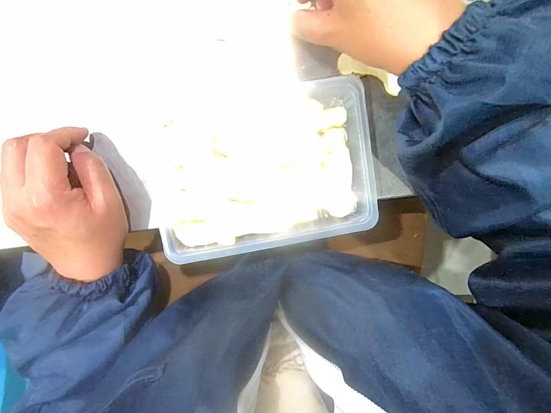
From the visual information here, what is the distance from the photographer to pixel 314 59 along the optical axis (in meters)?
0.283

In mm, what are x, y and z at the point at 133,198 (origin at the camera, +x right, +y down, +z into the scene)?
(-142, -8, 289)

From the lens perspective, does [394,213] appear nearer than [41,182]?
No

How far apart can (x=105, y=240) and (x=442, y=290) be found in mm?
283

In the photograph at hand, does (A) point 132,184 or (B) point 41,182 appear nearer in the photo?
(B) point 41,182

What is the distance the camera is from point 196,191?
27.0 cm

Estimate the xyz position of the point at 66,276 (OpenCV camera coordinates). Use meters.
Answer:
(-0.185, 0.062, 0.258)

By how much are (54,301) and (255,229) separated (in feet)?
0.599

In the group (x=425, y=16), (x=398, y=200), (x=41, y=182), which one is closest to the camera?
(x=425, y=16)

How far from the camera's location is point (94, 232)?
9.51 inches

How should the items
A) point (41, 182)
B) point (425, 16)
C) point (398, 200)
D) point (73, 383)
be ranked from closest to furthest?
point (425, 16), point (41, 182), point (73, 383), point (398, 200)

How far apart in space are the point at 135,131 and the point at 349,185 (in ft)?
0.702

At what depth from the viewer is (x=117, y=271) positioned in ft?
0.900

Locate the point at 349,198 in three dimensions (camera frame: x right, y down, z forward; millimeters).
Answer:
(76, -8, 299)

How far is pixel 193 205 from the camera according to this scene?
10.67 inches

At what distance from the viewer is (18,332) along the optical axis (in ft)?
0.809

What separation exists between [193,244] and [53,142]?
13.9cm

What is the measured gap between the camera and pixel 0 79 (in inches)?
11.91

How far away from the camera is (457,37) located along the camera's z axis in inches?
6.64

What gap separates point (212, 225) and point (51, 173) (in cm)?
13.2

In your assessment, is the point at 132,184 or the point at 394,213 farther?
the point at 394,213

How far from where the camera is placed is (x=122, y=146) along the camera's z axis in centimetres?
27.8

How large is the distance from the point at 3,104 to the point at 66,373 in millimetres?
299
